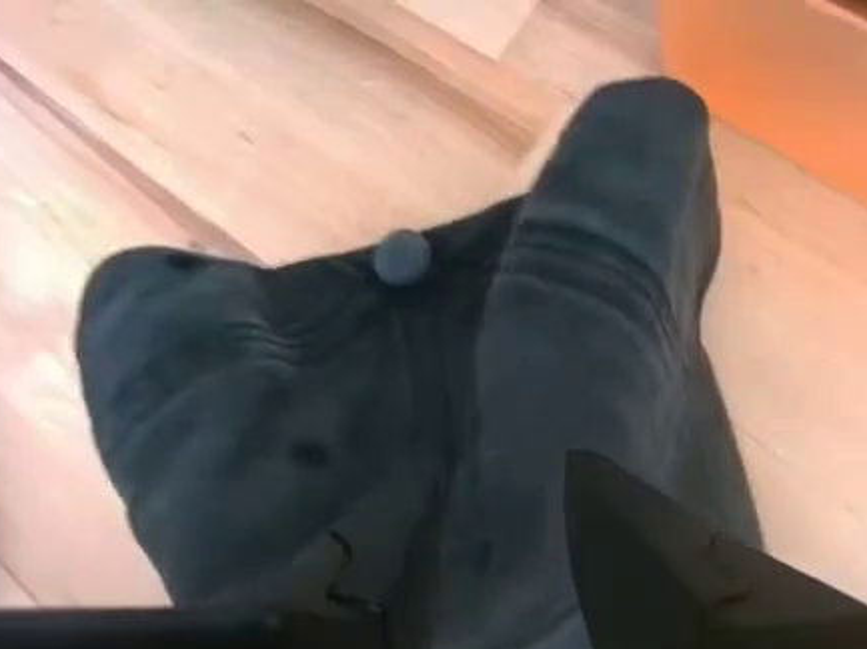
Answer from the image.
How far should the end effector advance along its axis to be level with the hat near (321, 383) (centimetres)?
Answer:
about 7.1 centimetres
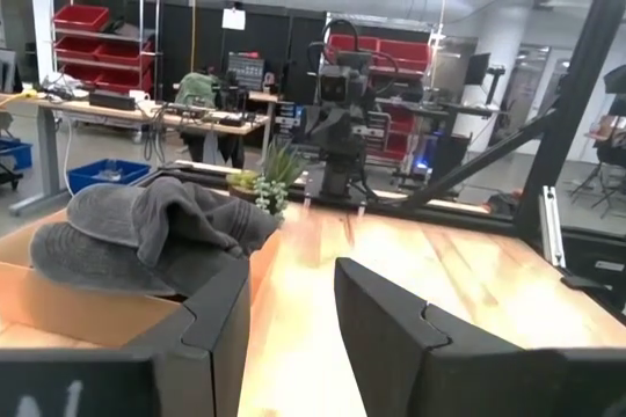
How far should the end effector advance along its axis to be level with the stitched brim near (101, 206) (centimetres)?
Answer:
about 20.5 centimetres
